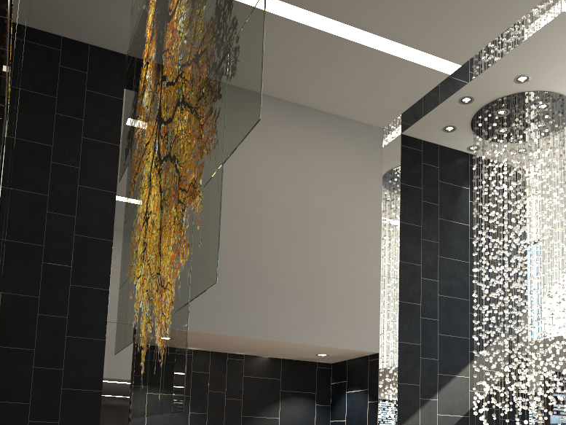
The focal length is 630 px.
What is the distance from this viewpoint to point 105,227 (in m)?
7.14

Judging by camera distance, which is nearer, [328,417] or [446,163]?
[328,417]

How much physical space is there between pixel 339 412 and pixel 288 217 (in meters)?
2.91

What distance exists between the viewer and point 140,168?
517cm

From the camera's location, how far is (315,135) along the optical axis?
8.71 meters

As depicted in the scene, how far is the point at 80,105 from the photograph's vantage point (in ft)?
24.6

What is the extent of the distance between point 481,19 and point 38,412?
20.0 ft

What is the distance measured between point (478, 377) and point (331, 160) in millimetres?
3649

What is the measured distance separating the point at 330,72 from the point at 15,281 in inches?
171

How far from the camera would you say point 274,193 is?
818 cm

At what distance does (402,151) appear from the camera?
9268mm

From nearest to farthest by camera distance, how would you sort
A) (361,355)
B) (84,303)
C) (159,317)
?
(159,317)
(84,303)
(361,355)

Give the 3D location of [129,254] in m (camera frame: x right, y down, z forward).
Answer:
(-1.23, 0.34, 5.12)

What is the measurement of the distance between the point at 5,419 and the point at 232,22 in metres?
4.75

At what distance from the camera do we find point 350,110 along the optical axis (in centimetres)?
884

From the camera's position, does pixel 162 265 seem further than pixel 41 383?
No

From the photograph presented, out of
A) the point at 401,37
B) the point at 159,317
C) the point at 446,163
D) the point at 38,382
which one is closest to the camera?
the point at 159,317

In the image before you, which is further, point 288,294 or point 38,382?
point 288,294

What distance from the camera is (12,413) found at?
6078mm

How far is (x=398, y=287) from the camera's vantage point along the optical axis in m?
8.53

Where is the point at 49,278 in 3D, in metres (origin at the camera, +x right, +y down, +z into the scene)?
(-2.48, 0.68, 6.70)

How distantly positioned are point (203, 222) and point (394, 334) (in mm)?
5621

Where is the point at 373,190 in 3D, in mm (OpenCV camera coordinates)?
(1225, -274, 8849)
